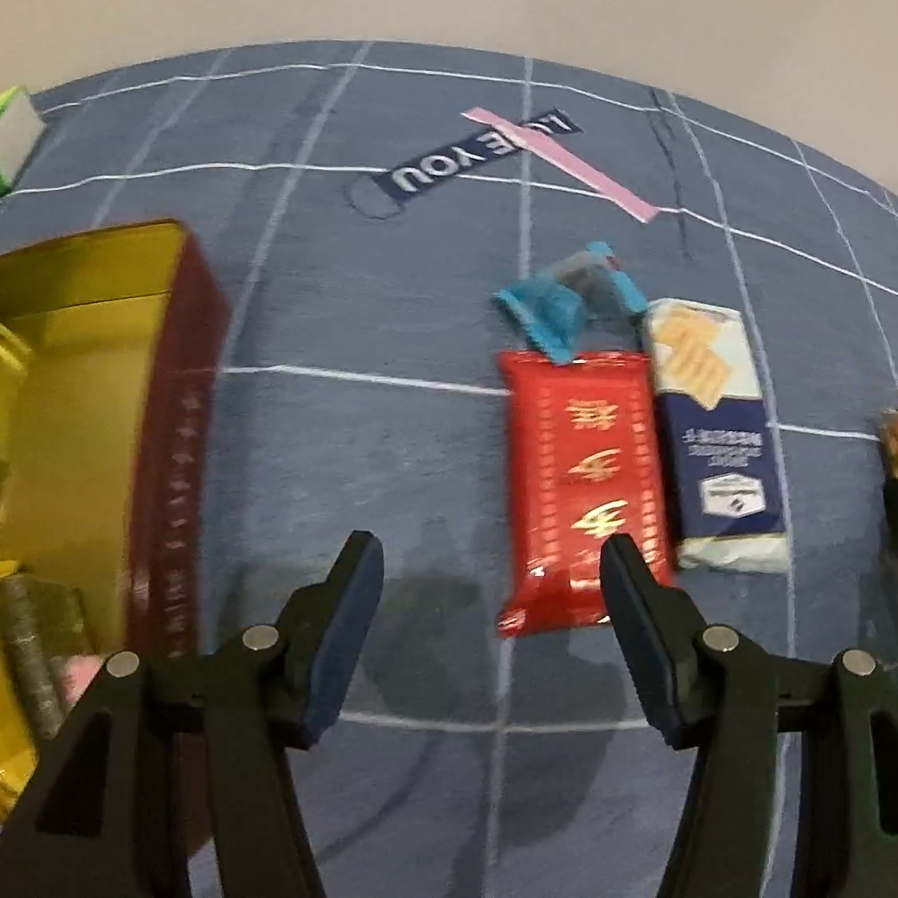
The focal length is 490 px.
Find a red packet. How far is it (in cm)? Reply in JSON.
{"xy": [585, 480], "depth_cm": 16.9}
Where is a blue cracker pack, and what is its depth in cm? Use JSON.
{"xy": [714, 432], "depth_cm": 18.1}
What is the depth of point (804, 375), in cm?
22.3
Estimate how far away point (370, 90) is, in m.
0.270
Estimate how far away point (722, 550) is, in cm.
16.2
